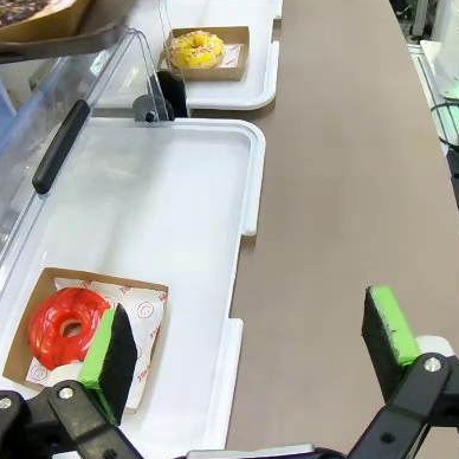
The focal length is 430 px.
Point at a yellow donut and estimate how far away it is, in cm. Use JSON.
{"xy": [198, 49], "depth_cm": 70.7}
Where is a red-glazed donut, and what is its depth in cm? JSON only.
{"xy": [73, 305], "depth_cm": 39.5}
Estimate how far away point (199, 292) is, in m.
0.427
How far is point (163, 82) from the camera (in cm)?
57.0
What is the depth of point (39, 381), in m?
0.365
